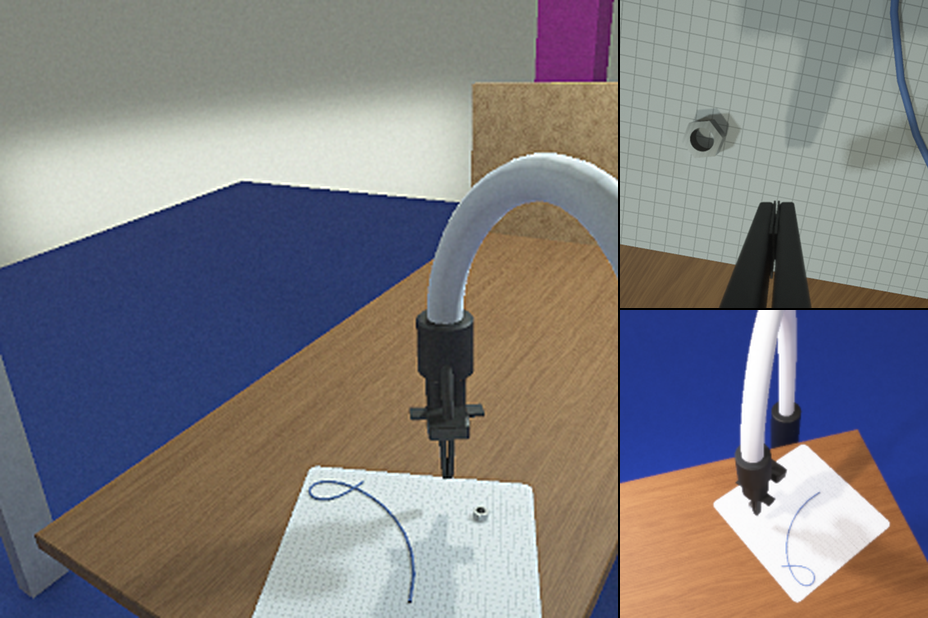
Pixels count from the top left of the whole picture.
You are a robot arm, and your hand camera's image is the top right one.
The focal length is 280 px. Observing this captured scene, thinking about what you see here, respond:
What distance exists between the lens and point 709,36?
0.499 feet

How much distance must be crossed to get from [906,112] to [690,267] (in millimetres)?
161

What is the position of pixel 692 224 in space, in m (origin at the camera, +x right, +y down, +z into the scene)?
(-0.049, 0.043, 0.175)

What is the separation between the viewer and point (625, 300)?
0.190m

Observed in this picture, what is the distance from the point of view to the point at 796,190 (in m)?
0.167

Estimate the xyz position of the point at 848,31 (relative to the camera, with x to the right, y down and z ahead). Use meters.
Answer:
(0.039, -0.065, 0.147)

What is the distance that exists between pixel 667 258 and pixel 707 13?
14.6 cm

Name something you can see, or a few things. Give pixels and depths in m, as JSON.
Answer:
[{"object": "nut", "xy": [694, 143], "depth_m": 0.159}]

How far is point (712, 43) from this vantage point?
0.501 feet

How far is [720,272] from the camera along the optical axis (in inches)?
7.17

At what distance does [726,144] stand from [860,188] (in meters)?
0.082

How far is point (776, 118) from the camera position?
15.9cm

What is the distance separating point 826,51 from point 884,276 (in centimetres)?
14.1

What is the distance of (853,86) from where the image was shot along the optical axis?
153mm

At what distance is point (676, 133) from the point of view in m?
0.164
